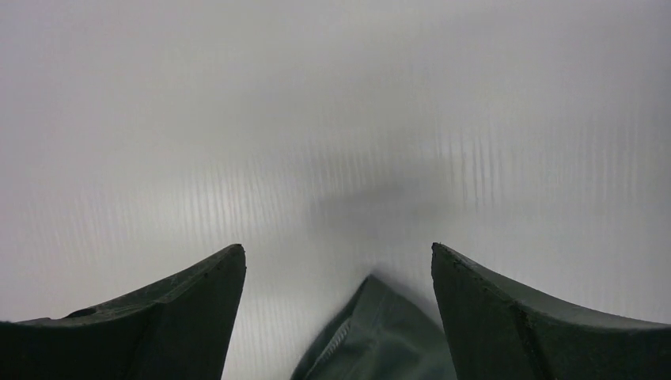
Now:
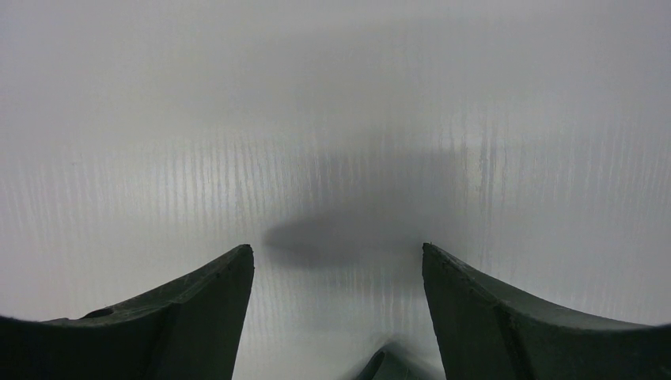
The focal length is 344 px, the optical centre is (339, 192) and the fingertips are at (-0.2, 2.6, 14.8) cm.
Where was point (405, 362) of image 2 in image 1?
[385, 282]
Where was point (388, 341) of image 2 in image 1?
[372, 270]
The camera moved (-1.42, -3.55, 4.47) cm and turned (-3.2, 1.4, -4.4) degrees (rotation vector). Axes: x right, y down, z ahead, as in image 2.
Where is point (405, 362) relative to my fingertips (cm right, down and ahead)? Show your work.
Match in image 1: (385, 282)
Lens distortion: small
Without the rotation = (385, 282) rotated by (3.2, -1.4, 4.4) degrees = (370, 264)
Disparity in y = 264 - 362 = -98 px
Pixels from centre = 264 - 192 = 72 px
Depth = (focal length * move down - pixels from centre * move ahead) / disparity = (344 * (-3.55) - 72 * 4.47) / (-98) = (-1221.2 - 321.84) / (-98) = -1543.04 / (-98) = 15.7 cm
Right of the camera = (x - centre x) * depth / focal length = (405 - 339) * 15.7 / 344 = 3.0 cm
Down from the camera = (y - centre y) * depth / focal length = (362 - 192) * 15.7 / 344 = 7.8 cm
Offset = (right, down, depth) - fingertips = (3.0, 7.8, 15.7) - (-0.2, 2.6, 14.8) = (3.2, 5.2, 0.9) cm
If I closed now, would that point be between the fingertips? no
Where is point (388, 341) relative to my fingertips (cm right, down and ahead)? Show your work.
Match in image 1: (372, 270)
Lens distortion: small
Without the rotation = (372, 270) rotated by (3.2, -1.4, 4.4) degrees = (358, 252)
Disparity in y = 252 - 341 = -89 px
Pixels from centre = 252 - 192 = 60 px
Depth = (focal length * move down - pixels from centre * move ahead) / disparity = (344 * (-3.55) - 60 * 4.47) / (-89) = (-1221.2 - 268.2) / (-89) = -1489.4 / (-89) = 16.7 cm
Right of the camera = (x - centre x) * depth / focal length = (388 - 339) * 16.7 / 344 = 2.4 cm
Down from the camera = (y - centre y) * depth / focal length = (341 - 192) * 16.7 / 344 = 7.2 cm
Offset = (right, down, depth) - fingertips = (2.4, 7.2, 16.7) - (-0.2, 2.6, 14.8) = (2.6, 4.6, 1.9) cm
If I closed now, would that point be between the fingertips? no
